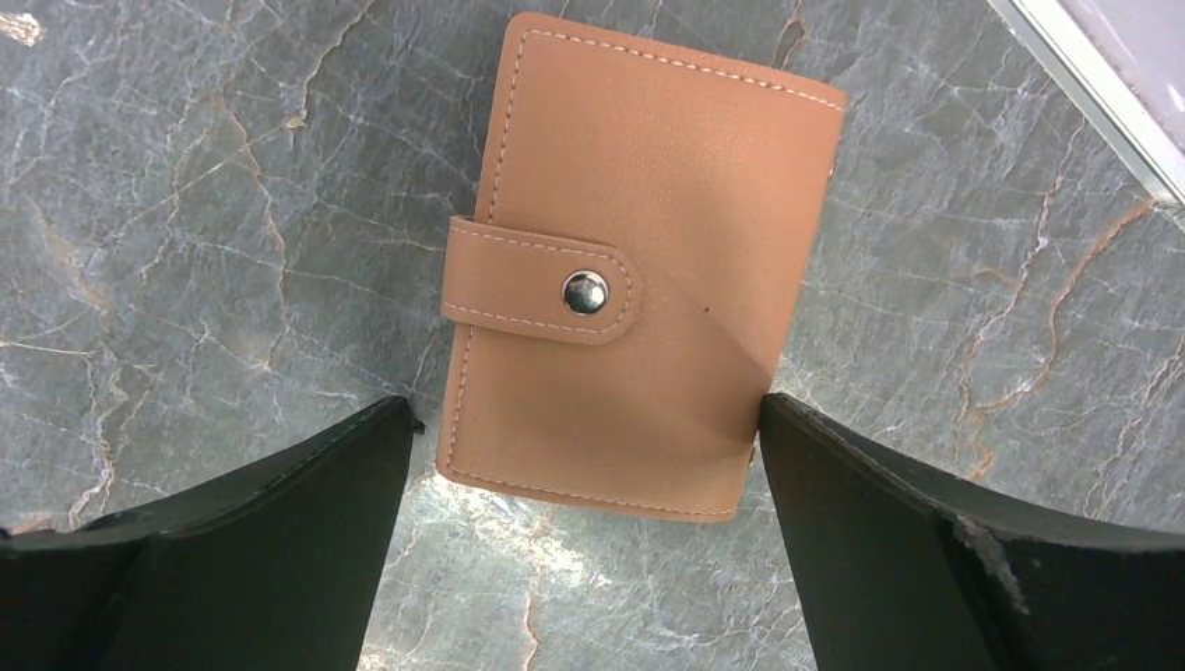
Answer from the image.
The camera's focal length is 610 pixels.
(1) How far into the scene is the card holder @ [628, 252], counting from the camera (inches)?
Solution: approximately 5.0 in
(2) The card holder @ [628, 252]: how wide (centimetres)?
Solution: approximately 7.6 cm
